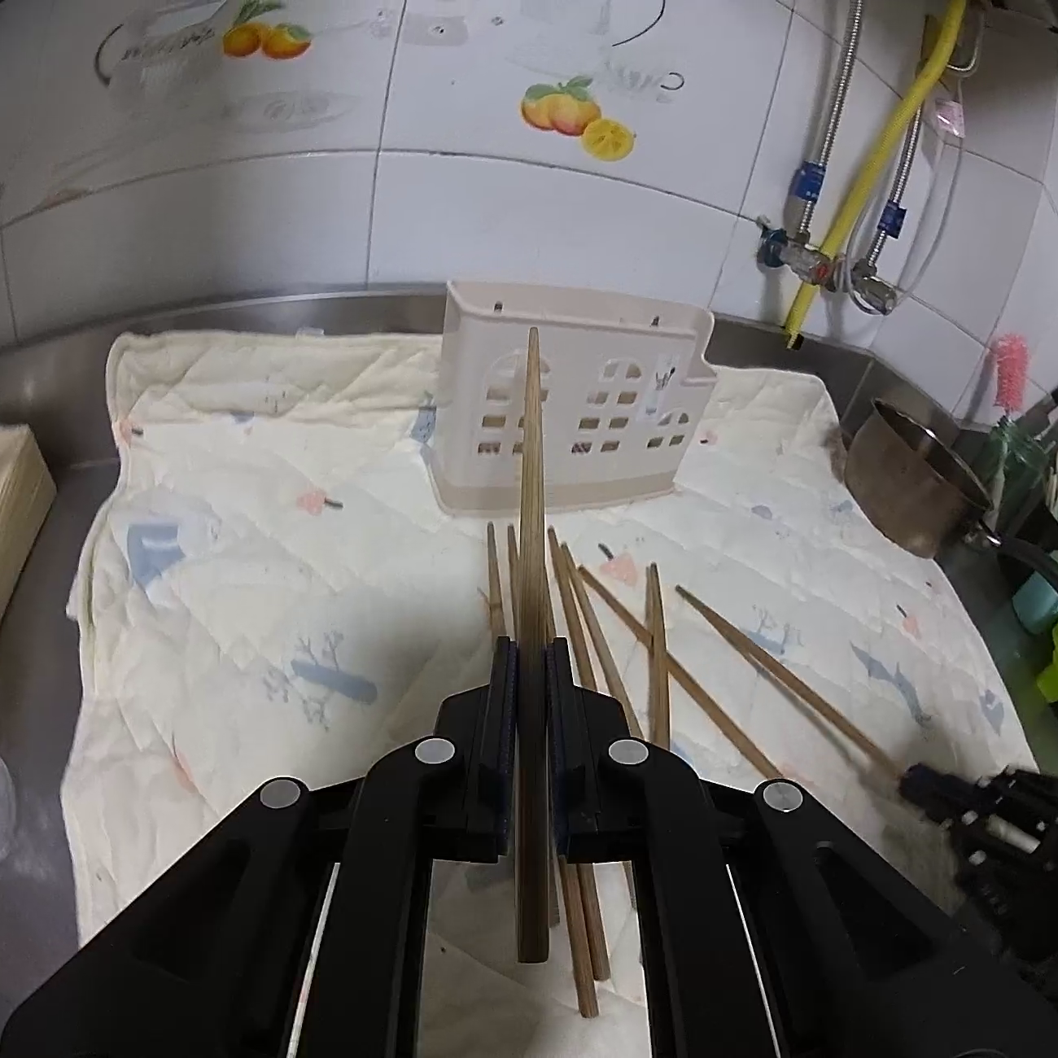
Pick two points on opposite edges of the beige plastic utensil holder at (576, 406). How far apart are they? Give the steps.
Physical size ≈ 15.3 cm
Opposite edges: (564, 509), (583, 289)
Size in the image = √((583 − 564)² + (509 − 289)²) = 221 px
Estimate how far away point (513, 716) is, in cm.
9.6
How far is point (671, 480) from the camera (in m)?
0.39
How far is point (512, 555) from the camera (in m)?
0.31
